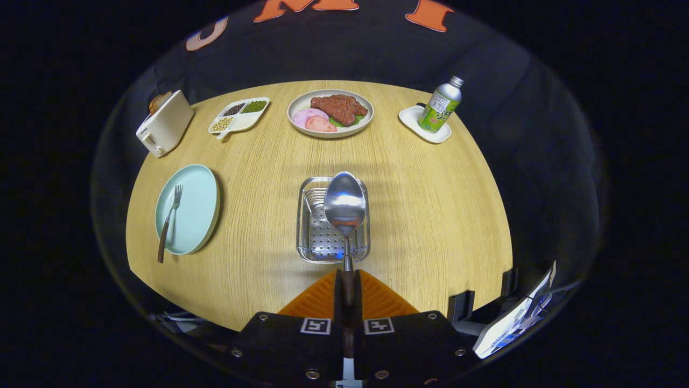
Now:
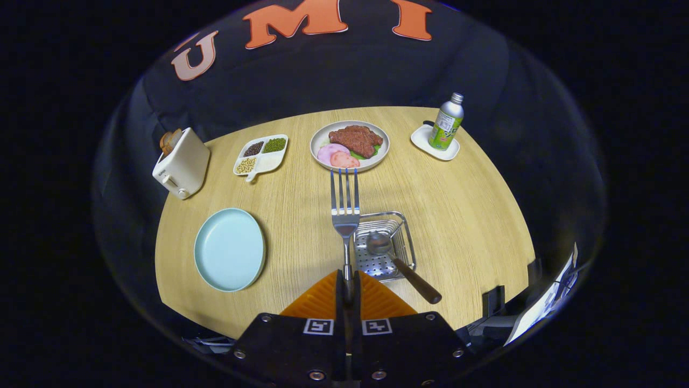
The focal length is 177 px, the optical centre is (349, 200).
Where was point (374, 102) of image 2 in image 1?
[370, 78]
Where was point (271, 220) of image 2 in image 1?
[232, 179]
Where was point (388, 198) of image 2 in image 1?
[360, 170]
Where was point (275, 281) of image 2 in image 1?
[224, 246]
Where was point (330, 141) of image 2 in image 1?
[311, 106]
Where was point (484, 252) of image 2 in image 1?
[459, 247]
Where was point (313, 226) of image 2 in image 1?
[271, 189]
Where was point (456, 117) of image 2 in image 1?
[452, 99]
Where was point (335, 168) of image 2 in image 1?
[308, 131]
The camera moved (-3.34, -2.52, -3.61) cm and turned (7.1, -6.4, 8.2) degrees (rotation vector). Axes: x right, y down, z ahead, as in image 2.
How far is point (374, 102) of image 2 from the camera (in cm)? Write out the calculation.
Same point in image 1: (370, 78)
Lens distortion: too large to triangulate
Depth ~ 64.4 cm
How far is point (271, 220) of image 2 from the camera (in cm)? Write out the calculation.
Same point in image 1: (232, 179)
Lens distortion: too large to triangulate
Depth ~ 35.9 cm
